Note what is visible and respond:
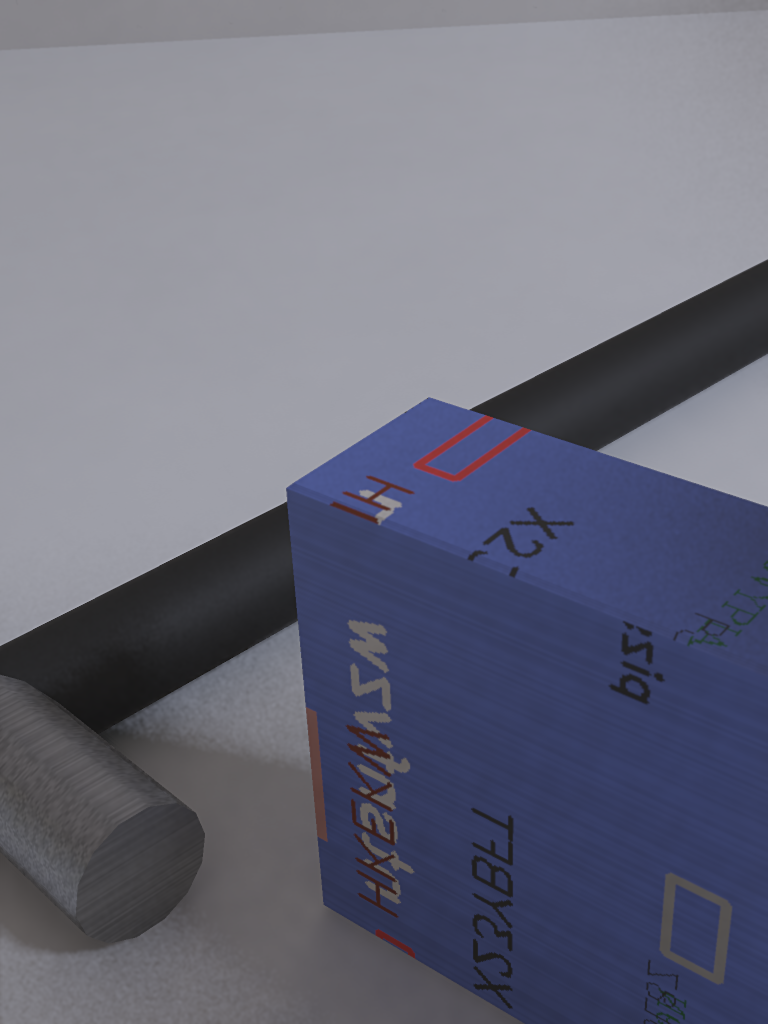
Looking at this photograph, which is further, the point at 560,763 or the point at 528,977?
the point at 528,977

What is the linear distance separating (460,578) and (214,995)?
3.68 inches

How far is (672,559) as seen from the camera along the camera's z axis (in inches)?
7.60

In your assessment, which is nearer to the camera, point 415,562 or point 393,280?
point 415,562

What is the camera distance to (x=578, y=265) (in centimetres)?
50.5

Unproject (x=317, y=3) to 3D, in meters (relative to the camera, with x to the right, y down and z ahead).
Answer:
(-0.036, -0.274, 0.789)

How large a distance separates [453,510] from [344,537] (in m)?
0.017

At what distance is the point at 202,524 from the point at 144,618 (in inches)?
3.03

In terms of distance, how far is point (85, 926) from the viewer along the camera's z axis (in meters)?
0.246

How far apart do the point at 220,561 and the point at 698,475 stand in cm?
13.8

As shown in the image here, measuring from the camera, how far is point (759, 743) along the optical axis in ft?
0.584

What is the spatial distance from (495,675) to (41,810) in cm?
9.2

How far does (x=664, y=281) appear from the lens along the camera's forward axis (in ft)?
1.608

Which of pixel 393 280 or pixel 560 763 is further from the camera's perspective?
pixel 393 280

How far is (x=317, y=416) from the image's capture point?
0.419 m

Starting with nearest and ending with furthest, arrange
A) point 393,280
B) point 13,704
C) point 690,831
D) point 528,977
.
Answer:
point 690,831
point 528,977
point 13,704
point 393,280

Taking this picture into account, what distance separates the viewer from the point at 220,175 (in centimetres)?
60.2

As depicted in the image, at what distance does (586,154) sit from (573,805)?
44.6 cm

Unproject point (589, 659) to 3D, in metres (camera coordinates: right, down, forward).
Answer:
(0.027, 0.019, 0.190)

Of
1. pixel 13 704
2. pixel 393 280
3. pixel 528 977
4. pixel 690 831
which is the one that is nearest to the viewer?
pixel 690 831

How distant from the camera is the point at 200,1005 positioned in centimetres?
24.3

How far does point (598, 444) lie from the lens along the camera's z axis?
1.249ft

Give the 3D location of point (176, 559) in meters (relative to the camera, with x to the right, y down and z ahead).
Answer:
(-0.045, 0.010, 0.314)
